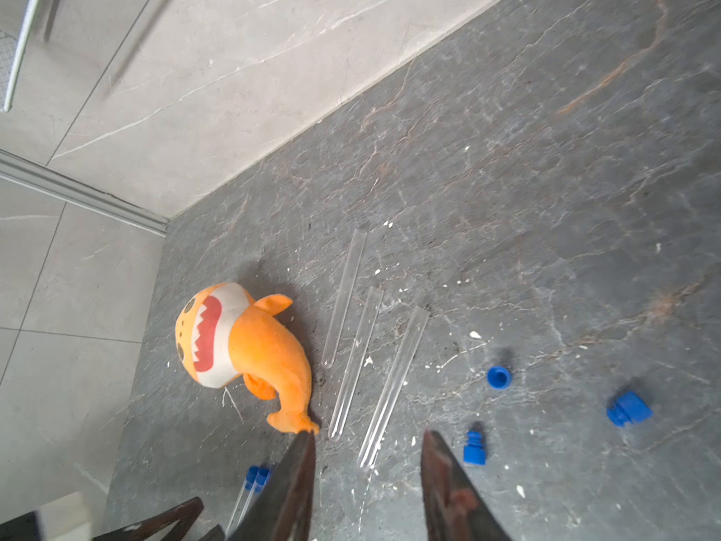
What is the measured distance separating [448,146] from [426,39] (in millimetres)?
161

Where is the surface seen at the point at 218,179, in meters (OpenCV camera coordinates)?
(-0.294, -0.178, 0.643)

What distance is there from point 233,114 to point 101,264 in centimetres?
47.4

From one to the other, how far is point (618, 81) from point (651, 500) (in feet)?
0.91

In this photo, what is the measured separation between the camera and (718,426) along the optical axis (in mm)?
162

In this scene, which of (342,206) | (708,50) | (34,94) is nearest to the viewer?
(708,50)

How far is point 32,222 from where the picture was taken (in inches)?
24.76

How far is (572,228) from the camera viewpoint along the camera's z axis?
23.0 cm

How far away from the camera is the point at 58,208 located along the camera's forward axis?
2.184 feet

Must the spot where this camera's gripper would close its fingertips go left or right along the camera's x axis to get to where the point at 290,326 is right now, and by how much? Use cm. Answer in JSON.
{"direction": "left", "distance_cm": 9.4}

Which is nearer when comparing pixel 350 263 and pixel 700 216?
pixel 700 216

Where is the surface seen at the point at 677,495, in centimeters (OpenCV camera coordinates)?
(18.0, 11.8, 16.5)

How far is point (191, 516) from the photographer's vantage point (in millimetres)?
276

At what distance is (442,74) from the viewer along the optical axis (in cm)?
35.0

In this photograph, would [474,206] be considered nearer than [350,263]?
Yes

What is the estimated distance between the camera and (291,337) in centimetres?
35.1

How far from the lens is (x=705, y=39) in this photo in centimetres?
20.8

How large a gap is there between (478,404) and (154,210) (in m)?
0.84

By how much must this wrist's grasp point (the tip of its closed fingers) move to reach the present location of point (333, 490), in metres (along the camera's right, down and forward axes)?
(-0.030, 0.150, 0.202)

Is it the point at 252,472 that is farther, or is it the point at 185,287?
the point at 185,287

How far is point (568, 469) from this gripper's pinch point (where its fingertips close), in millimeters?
183

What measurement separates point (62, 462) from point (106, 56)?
0.67 metres

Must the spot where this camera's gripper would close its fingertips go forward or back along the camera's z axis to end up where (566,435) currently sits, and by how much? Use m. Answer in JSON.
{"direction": "forward", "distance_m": 0.106}

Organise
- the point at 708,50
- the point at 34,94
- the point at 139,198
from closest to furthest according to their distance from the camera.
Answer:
the point at 708,50, the point at 34,94, the point at 139,198

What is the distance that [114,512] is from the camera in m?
0.55

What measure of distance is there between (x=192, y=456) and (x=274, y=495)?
49.2 centimetres

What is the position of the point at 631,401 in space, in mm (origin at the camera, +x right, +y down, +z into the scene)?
(163, 73, 176)
